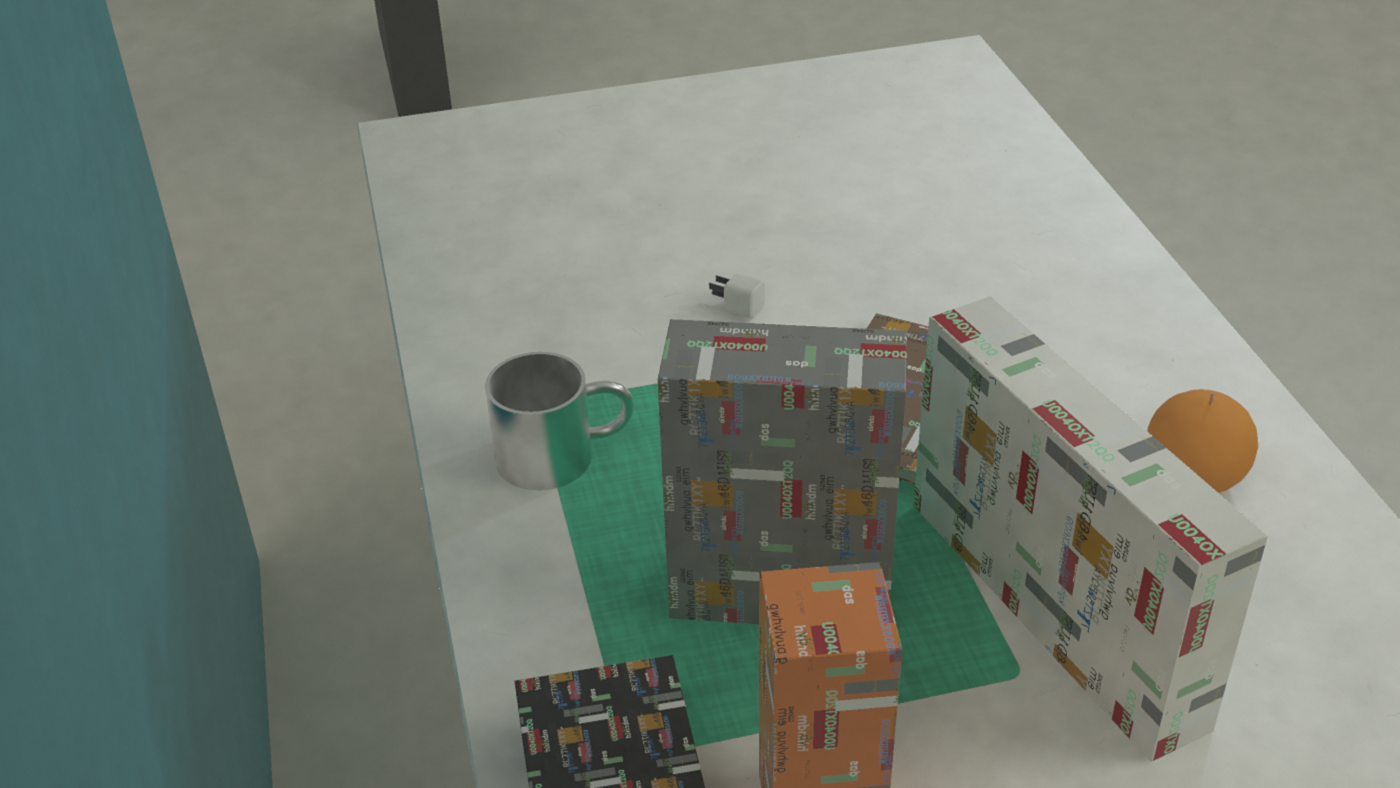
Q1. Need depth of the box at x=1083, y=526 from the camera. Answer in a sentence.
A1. The box at x=1083, y=526 is at a depth of 1026 millimetres.

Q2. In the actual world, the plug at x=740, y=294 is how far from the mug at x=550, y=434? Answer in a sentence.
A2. Taking depth into account, the plug at x=740, y=294 and the mug at x=550, y=434 are 268 millimetres apart.

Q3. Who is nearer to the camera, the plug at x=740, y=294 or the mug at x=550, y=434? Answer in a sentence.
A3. Comparing the plug at x=740, y=294 with the mug at x=550, y=434, the nearer to the camera is the mug.

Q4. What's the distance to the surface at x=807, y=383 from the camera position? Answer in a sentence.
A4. Looking through the camera, the surface at x=807, y=383 is about 1002 millimetres away.

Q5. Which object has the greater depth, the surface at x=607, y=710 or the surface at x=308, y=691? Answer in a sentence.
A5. Ranking the surface at x=607, y=710 and the surface at x=308, y=691 by depth, the farther comes out as the surface at x=308, y=691.

